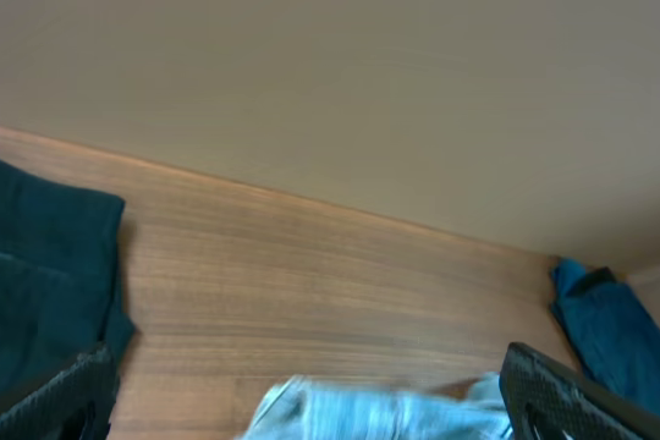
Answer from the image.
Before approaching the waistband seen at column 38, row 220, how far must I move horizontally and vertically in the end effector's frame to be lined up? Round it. You'd move 28 cm to the left and 10 cm down.
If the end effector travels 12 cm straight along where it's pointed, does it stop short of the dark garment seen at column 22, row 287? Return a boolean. True
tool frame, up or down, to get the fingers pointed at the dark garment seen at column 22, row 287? It's down in the gripper's frame.
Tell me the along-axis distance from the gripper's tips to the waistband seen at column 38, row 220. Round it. 28 cm ahead.
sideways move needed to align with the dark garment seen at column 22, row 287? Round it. My estimate is 26 cm to the left.
